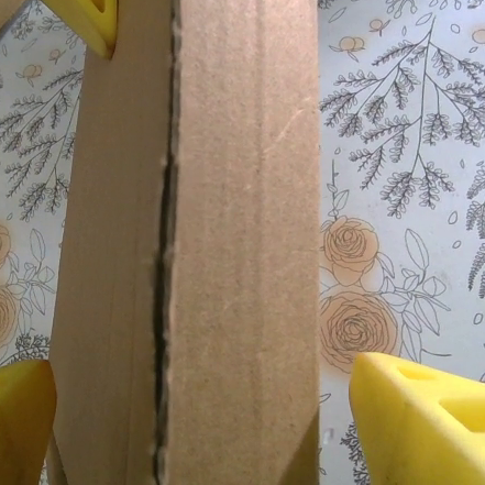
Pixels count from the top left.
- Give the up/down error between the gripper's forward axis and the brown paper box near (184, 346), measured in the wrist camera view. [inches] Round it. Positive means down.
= -1
